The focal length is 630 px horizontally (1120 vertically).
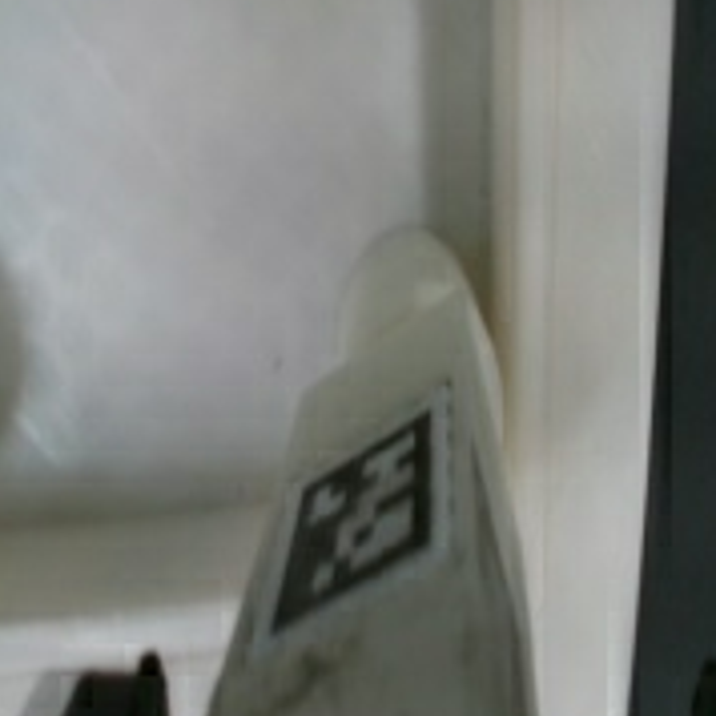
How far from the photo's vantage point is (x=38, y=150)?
0.138m

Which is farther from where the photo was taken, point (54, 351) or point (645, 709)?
point (645, 709)

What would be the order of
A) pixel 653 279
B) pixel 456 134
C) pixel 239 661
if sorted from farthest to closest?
pixel 456 134
pixel 653 279
pixel 239 661

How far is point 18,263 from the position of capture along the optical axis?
14.3 centimetres

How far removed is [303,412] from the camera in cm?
11.1

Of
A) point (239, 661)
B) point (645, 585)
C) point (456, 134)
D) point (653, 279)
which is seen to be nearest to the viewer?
point (239, 661)

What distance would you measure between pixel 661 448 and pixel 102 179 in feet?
0.445

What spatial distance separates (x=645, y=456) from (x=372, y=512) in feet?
0.234

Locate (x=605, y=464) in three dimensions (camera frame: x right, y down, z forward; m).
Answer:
(0.050, 0.012, 0.125)

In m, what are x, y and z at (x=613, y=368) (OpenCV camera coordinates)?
(0.050, 0.001, 0.121)

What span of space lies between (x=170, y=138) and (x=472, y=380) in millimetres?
77

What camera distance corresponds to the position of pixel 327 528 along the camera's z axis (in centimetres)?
8.3

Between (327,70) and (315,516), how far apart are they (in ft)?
0.224

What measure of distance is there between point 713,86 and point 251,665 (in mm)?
126

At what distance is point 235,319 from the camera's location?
0.477 feet

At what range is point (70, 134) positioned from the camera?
0.138 metres

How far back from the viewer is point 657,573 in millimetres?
162

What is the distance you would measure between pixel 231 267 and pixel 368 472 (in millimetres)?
67

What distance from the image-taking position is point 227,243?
0.142 metres

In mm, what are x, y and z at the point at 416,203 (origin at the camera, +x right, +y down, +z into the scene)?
(13, -19, 142)

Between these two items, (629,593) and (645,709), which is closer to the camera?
(629,593)

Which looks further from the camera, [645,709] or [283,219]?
[645,709]

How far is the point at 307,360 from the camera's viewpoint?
0.147m
